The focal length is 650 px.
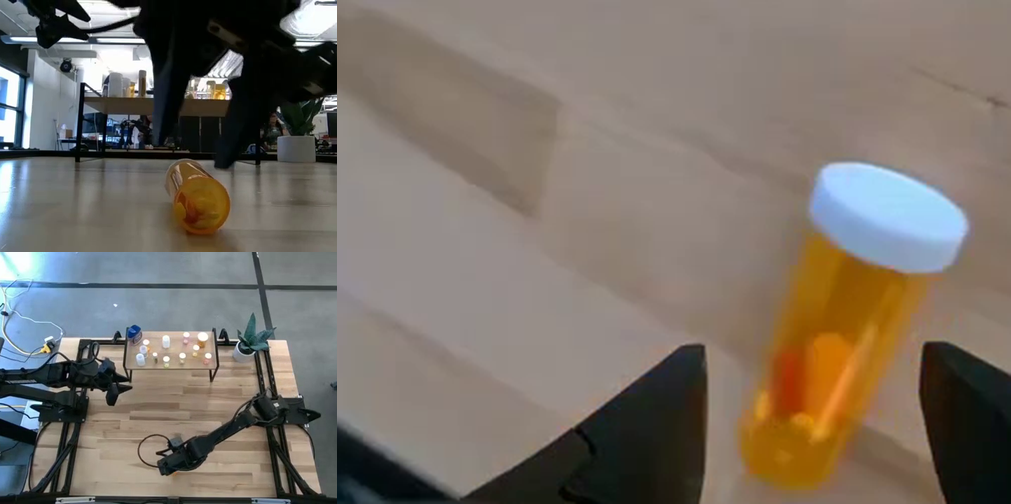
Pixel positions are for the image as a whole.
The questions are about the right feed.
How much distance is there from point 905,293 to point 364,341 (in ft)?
0.525

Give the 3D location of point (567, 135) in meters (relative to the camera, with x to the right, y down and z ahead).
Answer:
(-0.023, -0.026, 0.148)

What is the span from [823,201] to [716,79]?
3.5 centimetres

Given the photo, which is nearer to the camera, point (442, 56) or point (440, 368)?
point (442, 56)

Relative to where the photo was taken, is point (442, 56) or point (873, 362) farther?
point (442, 56)

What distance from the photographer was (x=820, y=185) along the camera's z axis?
0.112 m

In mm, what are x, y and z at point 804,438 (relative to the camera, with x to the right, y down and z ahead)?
(27, 39, 132)

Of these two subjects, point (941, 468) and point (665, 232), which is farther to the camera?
point (665, 232)

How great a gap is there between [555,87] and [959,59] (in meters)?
0.083

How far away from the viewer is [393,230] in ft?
0.597

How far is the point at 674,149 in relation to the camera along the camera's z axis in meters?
0.137

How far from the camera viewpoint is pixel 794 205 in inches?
5.09

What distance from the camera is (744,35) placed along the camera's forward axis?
0.123 m

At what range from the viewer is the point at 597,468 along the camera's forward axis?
2.60 inches

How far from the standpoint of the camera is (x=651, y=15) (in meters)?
0.129

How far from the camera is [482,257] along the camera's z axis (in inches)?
6.75

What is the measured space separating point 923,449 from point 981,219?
0.174ft
